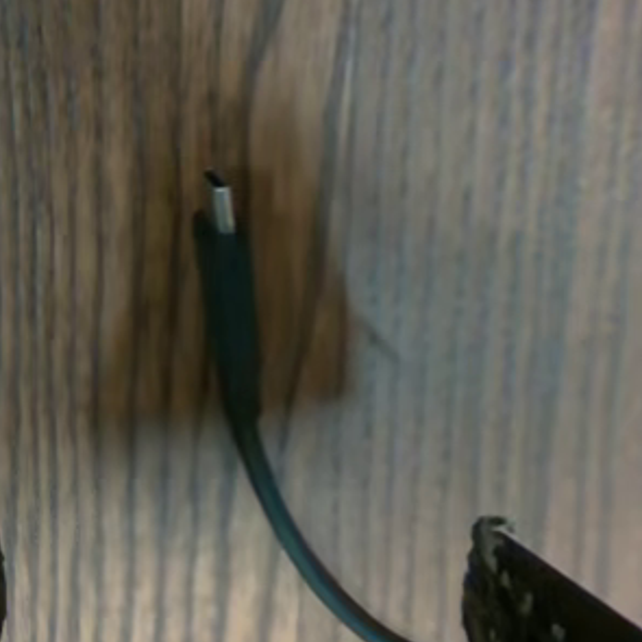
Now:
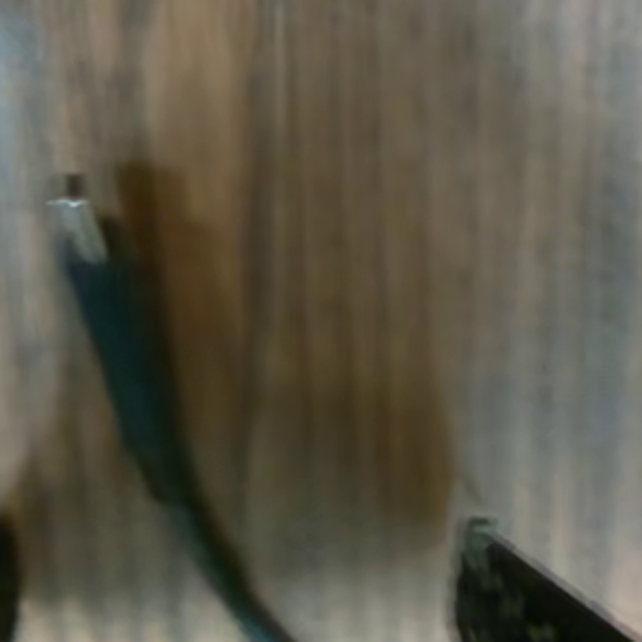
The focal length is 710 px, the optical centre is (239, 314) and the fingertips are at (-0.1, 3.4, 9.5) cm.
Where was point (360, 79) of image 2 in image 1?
[398, 115]
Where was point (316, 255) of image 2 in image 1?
[358, 245]
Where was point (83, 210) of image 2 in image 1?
[225, 194]
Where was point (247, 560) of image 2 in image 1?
[284, 481]
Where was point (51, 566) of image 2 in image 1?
[132, 483]
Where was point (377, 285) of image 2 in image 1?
[396, 261]
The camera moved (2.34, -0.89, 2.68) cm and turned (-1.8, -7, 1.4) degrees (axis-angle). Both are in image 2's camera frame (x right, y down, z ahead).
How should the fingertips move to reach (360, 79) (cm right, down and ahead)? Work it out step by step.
In image 1: (398, 115)
Lens distortion: small
Corrected for the turn = (398, 115) rotated by (1.8, 7, -1.4) degrees = (489, 78)
Parallax in x = 489 − 360 = 129 px
Pixels from centre = 489 − 239 = 250 px
Depth = (focal length × move right − pixels from centre × move ahead) ÷ parallax = (710 × 2.34 − 250 × 2.68) ÷ 129 = (1661.4 − 670) ÷ 129 = 991.4 ÷ 129 = 7.7 cm
Right of the camera = (x − centre x) × depth ÷ focal length = (360 − 239) × 7.7 ÷ 710 = 1.3 cm
Down from the camera = (y − centre y) × depth ÷ focal length = (79 − 314) × 7.7 ÷ 710 = -2.5 cm
Offset = (right, down, depth) − fingertips = (1.3, -2.5, 7.7) − (-0.1, 3.4, 9.5) = (1.4, -5.9, -1.8) cm
If I closed now, would that point be between the fingertips? no
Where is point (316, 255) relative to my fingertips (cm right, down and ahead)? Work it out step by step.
In image 1: (358, 245)
Lens distortion: small
Corrected for the turn = (358, 245) rotated by (1.8, 7, -1.4) degrees = (448, 216)
Parallax in x = 448 − 316 = 132 px
Pixels from centre = 448 − 239 = 209 px
Depth = (focal length × move right − pixels from centre × move ahead) ÷ parallax = (710 × 2.34 − 209 × 2.68) ÷ 132 = (1661.4 − 560.12) ÷ 132 = 1101.28 ÷ 132 = 8.3 cm
Right of the camera = (x − centre x) × depth ÷ focal length = (316 − 239) × 8.3 ÷ 710 = 0.9 cm
Down from the camera = (y − centre y) × depth ÷ focal length = (255 − 314) × 8.3 ÷ 710 = -0.7 cm
Offset = (right, down, depth) − fingertips = (0.9, -0.7, 8.3) − (-0.1, 3.4, 9.5) = (1.0, -4.1, -1.2) cm
If I closed now, would that point be between the fingertips? no
